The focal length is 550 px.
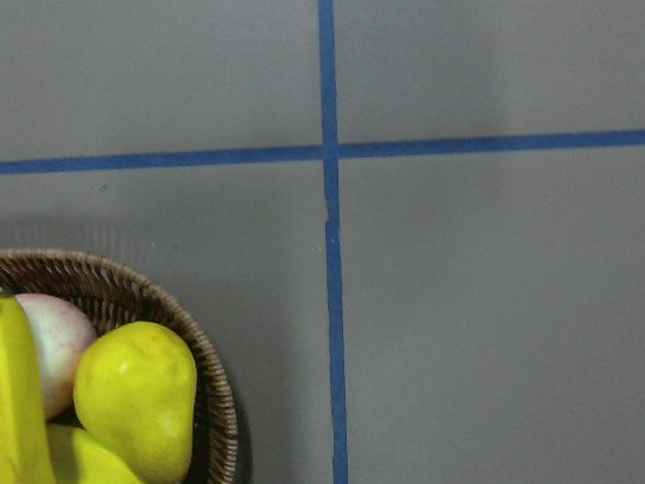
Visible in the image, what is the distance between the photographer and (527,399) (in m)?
0.36

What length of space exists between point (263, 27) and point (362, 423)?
27.3 centimetres

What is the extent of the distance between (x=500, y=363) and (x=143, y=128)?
0.940 feet

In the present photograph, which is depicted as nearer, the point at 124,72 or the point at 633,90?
the point at 633,90

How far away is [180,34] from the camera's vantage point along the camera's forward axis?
37.1 centimetres

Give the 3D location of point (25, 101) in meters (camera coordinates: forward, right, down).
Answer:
(0.380, -0.208, -0.099)

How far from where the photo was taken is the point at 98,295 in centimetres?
35.9

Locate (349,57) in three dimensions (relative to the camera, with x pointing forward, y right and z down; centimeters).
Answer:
(36.3, 1.8, -12.2)

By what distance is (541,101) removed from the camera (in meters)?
0.35

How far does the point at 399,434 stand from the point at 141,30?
12.80 inches

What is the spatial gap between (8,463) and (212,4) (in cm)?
30.0

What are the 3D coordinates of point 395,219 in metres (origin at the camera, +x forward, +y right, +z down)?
(0.363, 0.048, -0.015)

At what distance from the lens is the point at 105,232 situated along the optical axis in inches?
14.77

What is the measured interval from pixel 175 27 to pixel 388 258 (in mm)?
213

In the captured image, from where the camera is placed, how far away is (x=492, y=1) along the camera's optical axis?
1.167 ft

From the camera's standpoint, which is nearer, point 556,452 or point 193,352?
point 193,352

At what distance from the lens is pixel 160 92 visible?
37.3 cm

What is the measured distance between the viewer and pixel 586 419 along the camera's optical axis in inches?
14.08

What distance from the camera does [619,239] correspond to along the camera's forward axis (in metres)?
0.35

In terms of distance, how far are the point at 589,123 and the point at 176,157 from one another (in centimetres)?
27.2

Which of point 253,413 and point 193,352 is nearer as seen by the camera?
point 193,352
